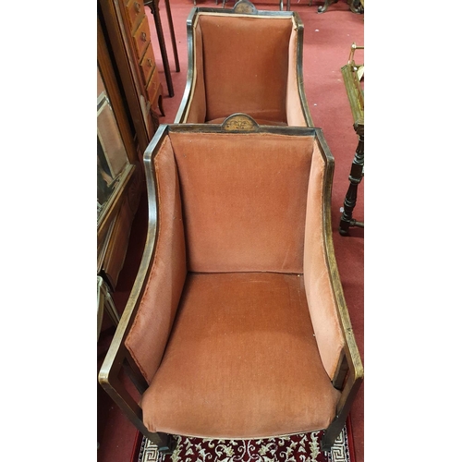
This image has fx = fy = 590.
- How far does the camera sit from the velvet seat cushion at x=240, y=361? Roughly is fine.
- 153 cm.
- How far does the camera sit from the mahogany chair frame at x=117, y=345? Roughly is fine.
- 140 cm.
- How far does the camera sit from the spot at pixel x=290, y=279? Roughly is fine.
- 177 cm.
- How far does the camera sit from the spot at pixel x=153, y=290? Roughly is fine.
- 153 cm.
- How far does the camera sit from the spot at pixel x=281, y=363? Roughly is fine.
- 152 cm.
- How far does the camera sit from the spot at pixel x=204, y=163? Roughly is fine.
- 163 cm.
